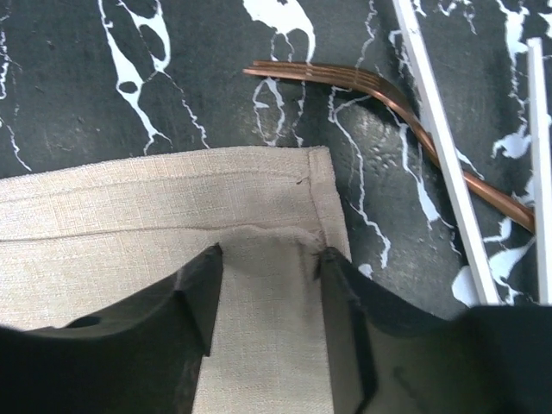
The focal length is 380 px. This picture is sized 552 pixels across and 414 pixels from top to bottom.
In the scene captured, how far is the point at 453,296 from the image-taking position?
15.1 centimetres

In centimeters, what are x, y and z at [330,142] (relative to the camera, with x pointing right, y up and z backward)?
(2.1, 2.5, -14.4)

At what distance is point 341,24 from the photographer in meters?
0.14

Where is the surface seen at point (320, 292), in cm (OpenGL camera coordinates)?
(1.9, -3.6, -15.5)

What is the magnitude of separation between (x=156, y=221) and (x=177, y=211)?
1.0 cm

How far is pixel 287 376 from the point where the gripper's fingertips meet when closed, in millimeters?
60

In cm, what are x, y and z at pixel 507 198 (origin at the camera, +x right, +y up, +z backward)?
(8.6, 0.3, -13.5)

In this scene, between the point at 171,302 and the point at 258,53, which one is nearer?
the point at 171,302

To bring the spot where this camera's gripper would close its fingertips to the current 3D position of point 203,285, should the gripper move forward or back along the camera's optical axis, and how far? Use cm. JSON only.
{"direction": "back", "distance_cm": 3.3}

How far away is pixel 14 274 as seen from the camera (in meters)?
0.17

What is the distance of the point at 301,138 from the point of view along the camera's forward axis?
5.71 inches

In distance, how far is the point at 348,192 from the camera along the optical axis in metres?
0.15

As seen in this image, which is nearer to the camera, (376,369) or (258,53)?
(376,369)

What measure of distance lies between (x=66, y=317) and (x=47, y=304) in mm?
11

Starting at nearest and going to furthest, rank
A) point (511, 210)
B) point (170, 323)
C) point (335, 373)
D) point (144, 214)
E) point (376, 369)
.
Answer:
point (376, 369) → point (170, 323) → point (335, 373) → point (511, 210) → point (144, 214)

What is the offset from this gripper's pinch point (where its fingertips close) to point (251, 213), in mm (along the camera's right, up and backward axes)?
(-7, 17, -2)

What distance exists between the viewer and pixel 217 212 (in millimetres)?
153

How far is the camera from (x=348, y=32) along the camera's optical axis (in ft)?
0.45

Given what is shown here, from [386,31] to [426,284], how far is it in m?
0.10

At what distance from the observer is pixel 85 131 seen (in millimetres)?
153

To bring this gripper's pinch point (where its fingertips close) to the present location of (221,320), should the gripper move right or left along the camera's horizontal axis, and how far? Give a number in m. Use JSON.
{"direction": "left", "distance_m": 0.021}

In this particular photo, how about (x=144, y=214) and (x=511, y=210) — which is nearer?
(x=511, y=210)

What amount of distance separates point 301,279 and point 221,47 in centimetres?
9.7

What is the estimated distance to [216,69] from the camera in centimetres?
14.3

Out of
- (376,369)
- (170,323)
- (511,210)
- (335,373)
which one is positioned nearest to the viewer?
(376,369)

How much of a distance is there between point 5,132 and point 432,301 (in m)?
0.19

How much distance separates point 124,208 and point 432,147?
123 millimetres
